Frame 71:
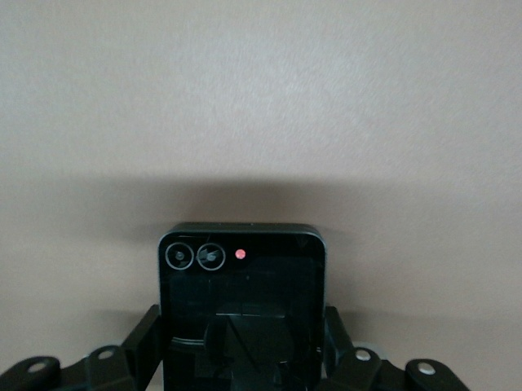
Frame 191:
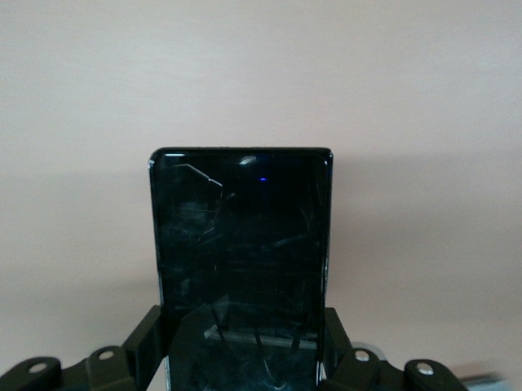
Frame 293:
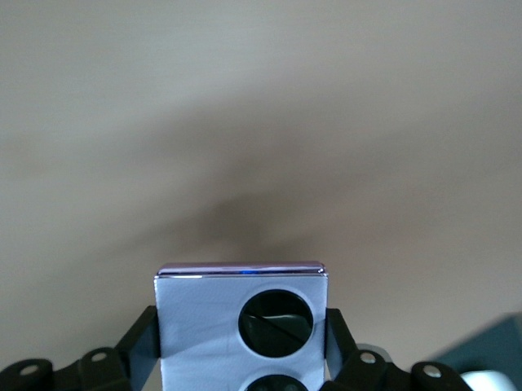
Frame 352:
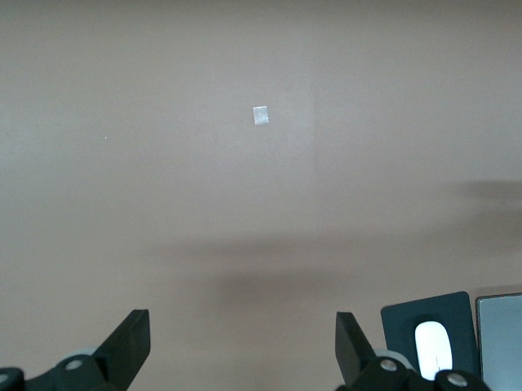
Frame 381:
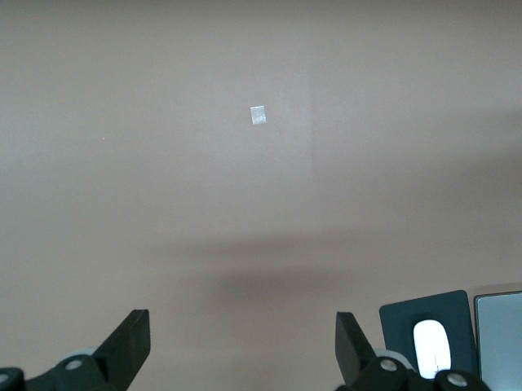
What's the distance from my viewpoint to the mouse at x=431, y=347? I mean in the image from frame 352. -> 0.567 m, roughly.
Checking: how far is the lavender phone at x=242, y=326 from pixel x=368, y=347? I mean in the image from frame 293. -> My estimate is 0.256 m.
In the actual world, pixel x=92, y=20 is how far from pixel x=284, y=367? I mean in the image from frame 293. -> I'd say 0.239 m.
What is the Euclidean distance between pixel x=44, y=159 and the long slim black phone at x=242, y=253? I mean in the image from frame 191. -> About 0.216 m, straight-line.
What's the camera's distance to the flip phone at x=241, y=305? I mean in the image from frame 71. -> It's about 0.128 m away.
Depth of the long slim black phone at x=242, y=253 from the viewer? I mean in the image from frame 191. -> 0.124 m from the camera.
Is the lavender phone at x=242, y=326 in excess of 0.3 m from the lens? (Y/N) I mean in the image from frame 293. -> N
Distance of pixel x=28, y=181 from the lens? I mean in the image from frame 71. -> Pixel x=28, y=181 sits about 0.143 m away.
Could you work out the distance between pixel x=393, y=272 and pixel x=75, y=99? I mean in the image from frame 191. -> I'd say 0.312 m.
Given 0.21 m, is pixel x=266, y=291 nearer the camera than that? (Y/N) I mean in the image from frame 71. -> Y
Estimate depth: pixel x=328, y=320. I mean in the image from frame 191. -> It's about 0.137 m away.
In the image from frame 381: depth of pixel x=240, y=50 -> About 0.543 m from the camera.
